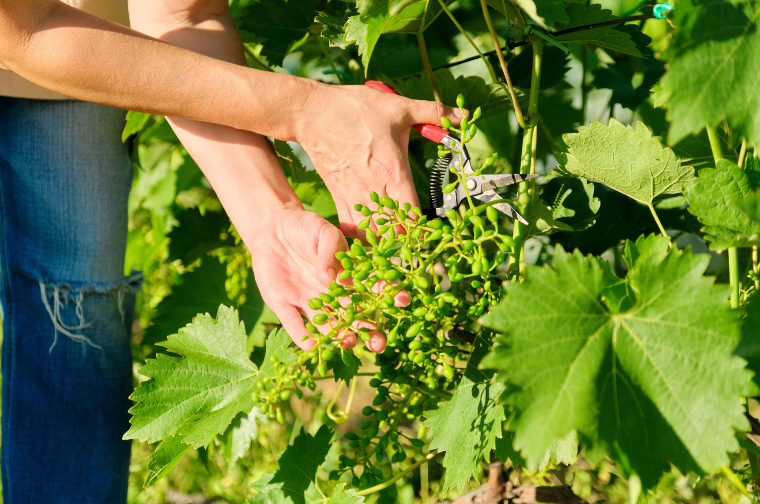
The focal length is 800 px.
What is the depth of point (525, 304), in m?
0.55
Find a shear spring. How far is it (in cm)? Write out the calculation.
Pixel: (439, 179)
Opposite edges: (433, 207), (443, 156)
Apparent size = sqrt((443 - 433)**2 + (207 - 156)**2) = 52 px
Physical size ~ 4.9 cm
Distance = focal length * physical size / apparent size = 800 * 4.9 / 52 = 75.4 cm
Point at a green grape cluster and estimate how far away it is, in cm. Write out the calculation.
Pixel: (409, 328)
Opposite edges: (333, 477), (479, 112)
Apparent size = sqrt((479 - 333)**2 + (477 - 112)**2) = 393 px
Physical size ~ 31.8 cm
Distance = focal length * physical size / apparent size = 800 * 31.8 / 393 = 64.7 cm
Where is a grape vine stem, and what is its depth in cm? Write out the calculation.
Pixel: (730, 249)
Opposite edges: (712, 127), (738, 307)
Apparent size = sqrt((738 - 712)**2 + (307 - 127)**2) = 182 px
Physical size ~ 14.4 cm
Distance = focal length * physical size / apparent size = 800 * 14.4 / 182 = 63.3 cm
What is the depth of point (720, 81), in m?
0.54
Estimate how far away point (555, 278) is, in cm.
55.6
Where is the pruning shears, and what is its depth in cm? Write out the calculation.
Pixel: (468, 178)
Opposite edges: (365, 83), (526, 224)
Apparent size = sqrt((526 - 365)**2 + (224 - 83)**2) = 214 px
Physical size ~ 19.0 cm
Distance = focal length * physical size / apparent size = 800 * 19.0 / 214 = 71.0 cm
